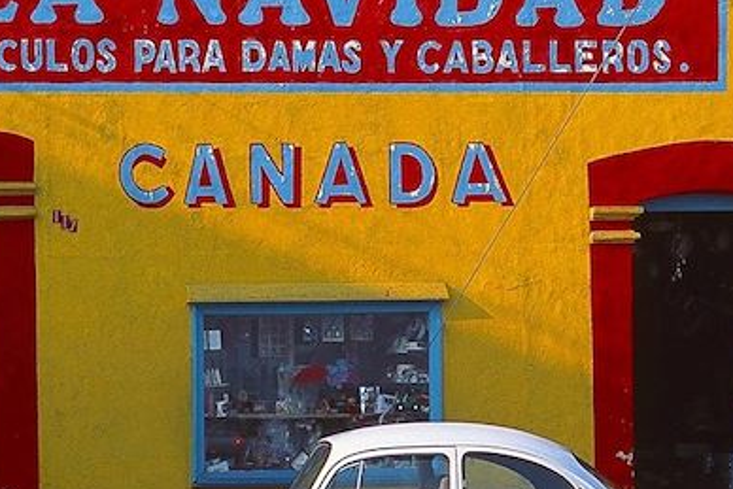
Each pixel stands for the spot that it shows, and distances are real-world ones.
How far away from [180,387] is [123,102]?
2.03 metres

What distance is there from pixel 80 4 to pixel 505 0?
302cm

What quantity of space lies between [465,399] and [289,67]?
266 cm

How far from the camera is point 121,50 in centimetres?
1654

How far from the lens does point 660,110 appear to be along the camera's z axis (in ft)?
56.2

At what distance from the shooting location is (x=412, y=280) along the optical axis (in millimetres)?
16836

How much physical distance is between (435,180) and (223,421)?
227cm

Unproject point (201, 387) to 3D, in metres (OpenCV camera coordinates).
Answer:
(-1.16, 1.01, 16.60)

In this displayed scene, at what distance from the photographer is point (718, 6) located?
17.3m

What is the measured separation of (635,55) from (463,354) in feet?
8.15

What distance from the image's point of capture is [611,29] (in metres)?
17.1

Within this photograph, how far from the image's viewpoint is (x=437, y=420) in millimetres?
16817

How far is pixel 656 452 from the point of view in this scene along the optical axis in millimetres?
18705

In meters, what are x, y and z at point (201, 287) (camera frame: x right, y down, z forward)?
(-1.16, 0.30, 16.56)

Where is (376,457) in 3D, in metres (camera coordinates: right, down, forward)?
(0.06, 1.24, 13.73)

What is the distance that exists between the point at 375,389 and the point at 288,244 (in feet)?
4.02

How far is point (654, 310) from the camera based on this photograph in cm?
1859

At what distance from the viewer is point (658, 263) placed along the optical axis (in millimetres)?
18336
